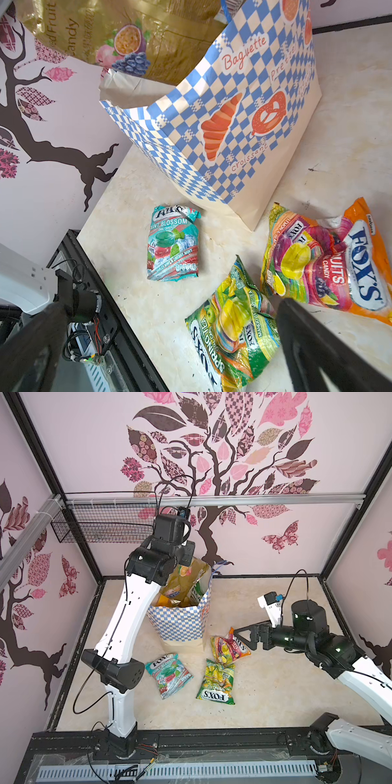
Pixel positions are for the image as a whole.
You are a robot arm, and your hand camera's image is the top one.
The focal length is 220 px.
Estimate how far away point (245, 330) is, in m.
0.287
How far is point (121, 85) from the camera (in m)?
0.371
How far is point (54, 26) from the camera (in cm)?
20.9
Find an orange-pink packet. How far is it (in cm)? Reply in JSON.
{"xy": [330, 268], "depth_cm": 25.7}
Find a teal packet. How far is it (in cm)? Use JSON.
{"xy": [173, 242], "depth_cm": 42.7}
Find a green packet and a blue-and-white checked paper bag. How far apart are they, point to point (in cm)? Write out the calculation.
Green packet: pixel (236, 322), depth: about 29.9 cm
Blue-and-white checked paper bag: pixel (239, 119), depth: about 24.7 cm
Offset across the image: about 24.5 cm
Depth offset = 29.9 - 24.7 = 5.2 cm
Straight-line distance = sqrt(offset across the image^2 + depth offset^2) = sqrt(24.5^2 + 5.2^2) = 25.0 cm
